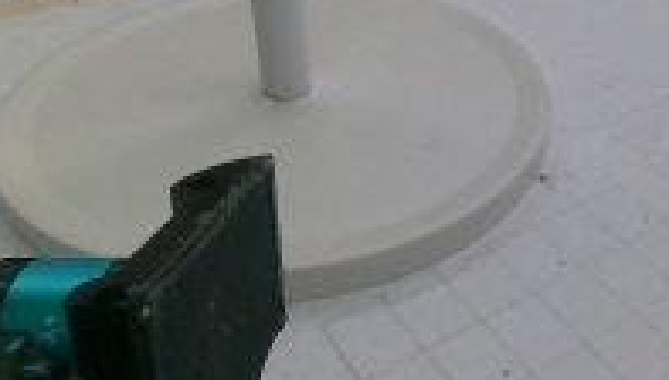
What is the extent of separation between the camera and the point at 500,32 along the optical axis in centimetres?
32.9

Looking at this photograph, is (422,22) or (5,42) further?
(5,42)

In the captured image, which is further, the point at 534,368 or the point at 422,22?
the point at 422,22

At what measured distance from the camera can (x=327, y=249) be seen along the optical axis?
0.728ft

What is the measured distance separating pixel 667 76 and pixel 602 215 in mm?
110

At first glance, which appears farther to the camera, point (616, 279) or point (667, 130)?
point (667, 130)

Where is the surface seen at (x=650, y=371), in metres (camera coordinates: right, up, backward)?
(0.085, -0.049, -0.188)

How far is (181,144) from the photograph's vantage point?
27.0 cm

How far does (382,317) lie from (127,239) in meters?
0.079

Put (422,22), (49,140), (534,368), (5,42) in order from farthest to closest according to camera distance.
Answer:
(5,42) > (422,22) > (49,140) > (534,368)

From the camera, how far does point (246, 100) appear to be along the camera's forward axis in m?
0.292

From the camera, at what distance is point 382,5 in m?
0.356

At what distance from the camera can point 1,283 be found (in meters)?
0.083

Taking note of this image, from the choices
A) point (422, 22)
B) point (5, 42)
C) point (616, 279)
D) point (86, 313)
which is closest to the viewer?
point (86, 313)

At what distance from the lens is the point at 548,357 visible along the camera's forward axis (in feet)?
0.640

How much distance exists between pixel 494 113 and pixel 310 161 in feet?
0.240

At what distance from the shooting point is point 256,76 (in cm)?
30.7

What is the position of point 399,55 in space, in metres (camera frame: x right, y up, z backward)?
(0.028, 0.058, -0.315)

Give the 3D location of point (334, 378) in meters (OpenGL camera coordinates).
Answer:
(0.001, -0.049, -0.197)

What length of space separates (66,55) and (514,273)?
21.1 cm

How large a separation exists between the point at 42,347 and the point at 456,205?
6.69 inches

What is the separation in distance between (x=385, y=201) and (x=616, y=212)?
79 mm

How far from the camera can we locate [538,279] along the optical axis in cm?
21.8
